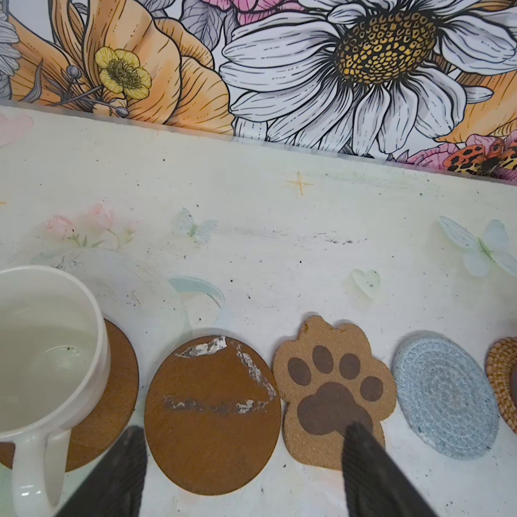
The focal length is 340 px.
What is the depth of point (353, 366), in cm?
31.8
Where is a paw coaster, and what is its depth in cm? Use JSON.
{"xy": [335, 385], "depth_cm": 30.6}
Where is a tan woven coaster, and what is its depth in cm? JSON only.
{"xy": [509, 351], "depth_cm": 36.9}
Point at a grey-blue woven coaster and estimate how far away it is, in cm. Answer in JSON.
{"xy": [448, 402], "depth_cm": 32.2}
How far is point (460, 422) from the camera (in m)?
0.316
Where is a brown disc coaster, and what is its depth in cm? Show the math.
Position in the image: (213, 396)
Endpoints: (145, 415), (280, 415)
Size in the image = 280 - 145 = 135 px
Real size ≈ 10.6 cm
Depth = focal length · real size / size in the image = 340 · 10.6 / 135 = 26.7 cm
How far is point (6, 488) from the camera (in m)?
0.230
